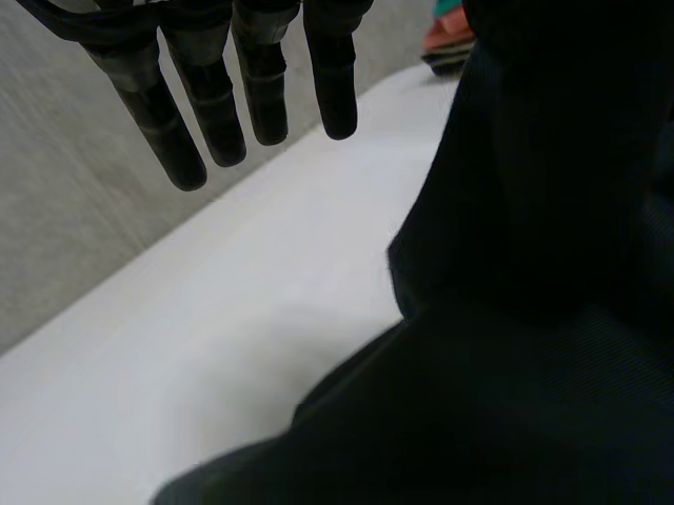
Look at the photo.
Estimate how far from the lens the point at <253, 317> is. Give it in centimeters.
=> 31.2
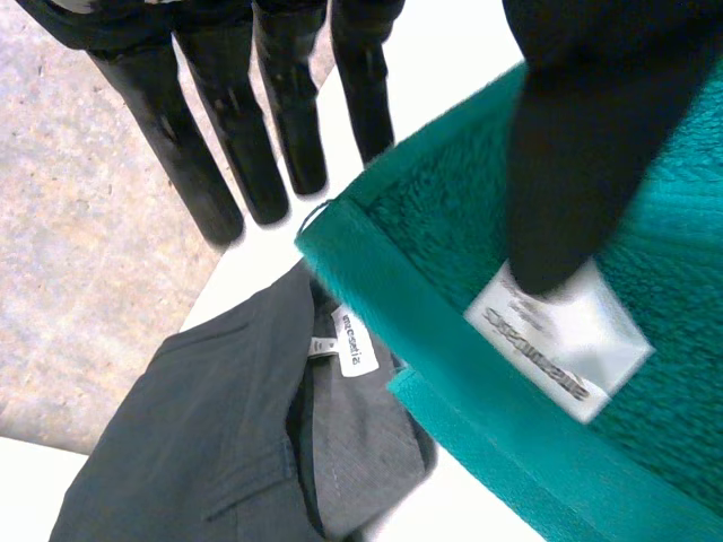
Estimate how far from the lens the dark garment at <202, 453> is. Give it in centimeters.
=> 19.3
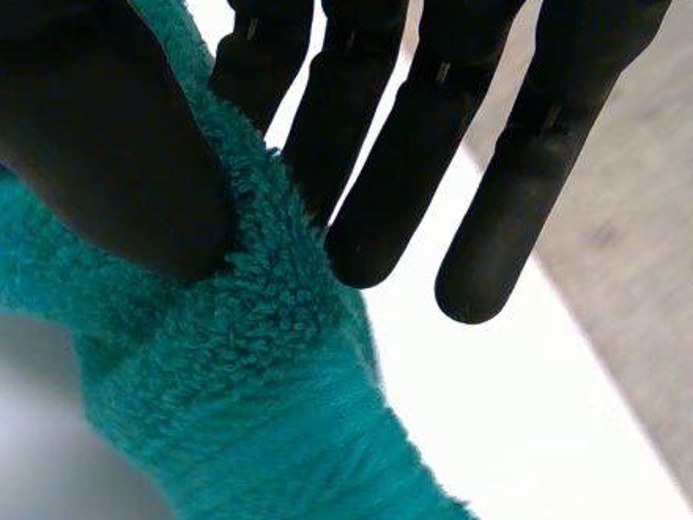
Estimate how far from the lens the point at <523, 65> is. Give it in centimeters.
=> 69.7
